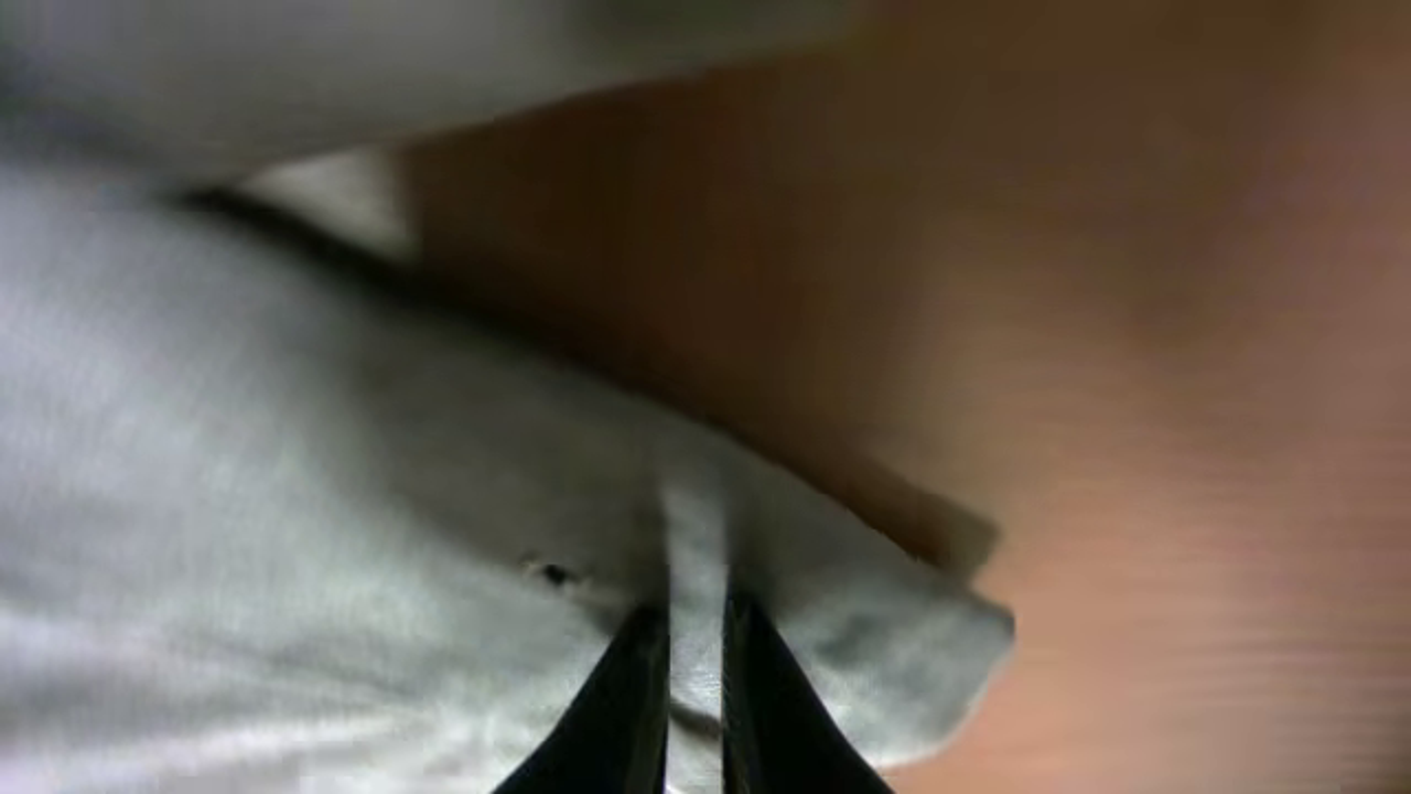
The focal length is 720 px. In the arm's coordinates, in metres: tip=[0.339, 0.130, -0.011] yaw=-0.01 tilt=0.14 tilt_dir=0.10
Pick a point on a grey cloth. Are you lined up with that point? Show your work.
Grey cloth: at (331, 508)
Where the gripper would land: (694, 639)
Error right in the image ≈ -0.044 m
Error up in the image ≈ 0.022 m
Image right, in the arm's axes = (cos(yaw), sin(yaw)) = (cos(-0.01), sin(-0.01)) = (1.000, -0.010)
Image up, in the arm's axes = (-sin(yaw), cos(yaw)) = (0.010, 1.000)
Move = error right × image right + error up × image up = -0.044 × (1.000, -0.010) + 0.022 × (0.010, 1.000) = (-0.044, 0.022) m
Target = tip + move = (0.339, 0.130) + (-0.044, 0.022) = (0.295, 0.152) m
Length of the move = √((-0.044)² + 0.022²) = 0.049 m
Lined up (within 0.02 m)? 0.049 ≥ 0.02, so no
